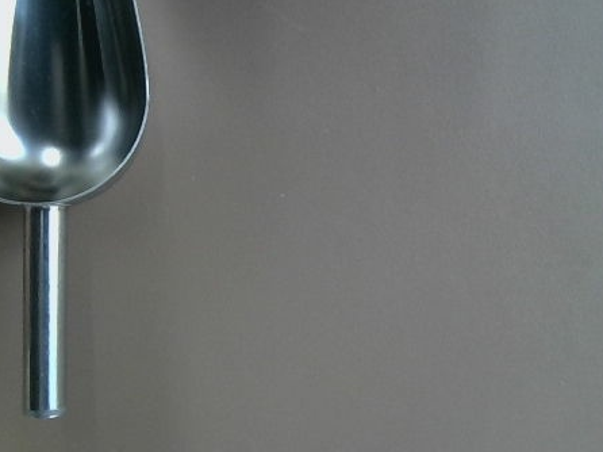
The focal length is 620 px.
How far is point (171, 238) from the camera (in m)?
0.324
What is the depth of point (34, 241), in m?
0.282
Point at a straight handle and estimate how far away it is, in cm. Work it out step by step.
Position in the image: (43, 219)
Opposite edges: (44, 206), (44, 417)
Apparent span = 417 - 206 = 211 px
Actual span ≈ 9.7 cm
Depth = focal length · actual span / apparent span = 620 · 9.7 / 211 = 28.5 cm
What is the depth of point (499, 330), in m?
0.335
